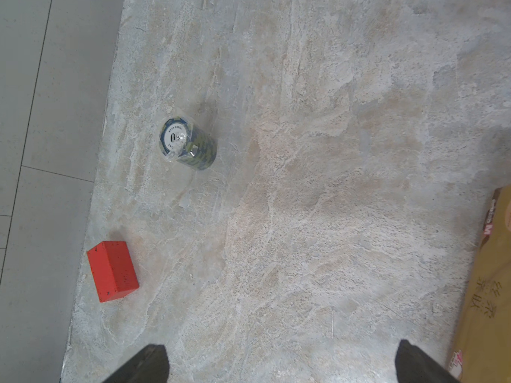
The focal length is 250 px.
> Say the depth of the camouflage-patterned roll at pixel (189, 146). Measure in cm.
Around 23.4 cm.
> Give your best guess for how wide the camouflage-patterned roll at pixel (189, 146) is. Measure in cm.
Around 3.6 cm.
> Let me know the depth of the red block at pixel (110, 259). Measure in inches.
Around 10.8 in.
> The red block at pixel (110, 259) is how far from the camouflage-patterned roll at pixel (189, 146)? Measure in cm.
Around 15.3 cm.
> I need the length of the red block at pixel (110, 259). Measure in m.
Around 0.061 m.
